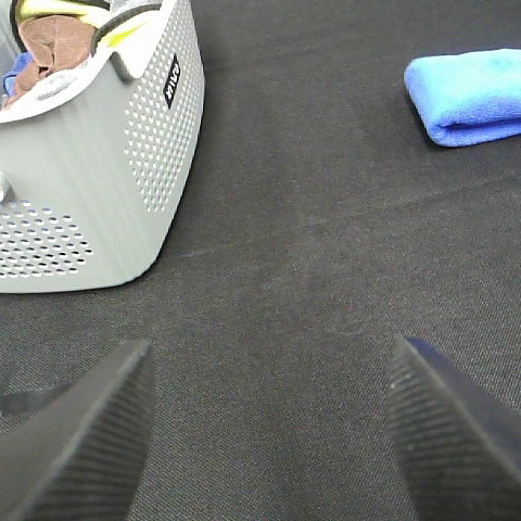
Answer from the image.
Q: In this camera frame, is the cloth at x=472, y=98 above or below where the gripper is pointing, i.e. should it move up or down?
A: Up.
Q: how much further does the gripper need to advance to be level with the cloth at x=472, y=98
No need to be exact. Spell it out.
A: Thirty-nine centimetres.
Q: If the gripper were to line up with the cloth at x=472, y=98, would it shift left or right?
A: Right.
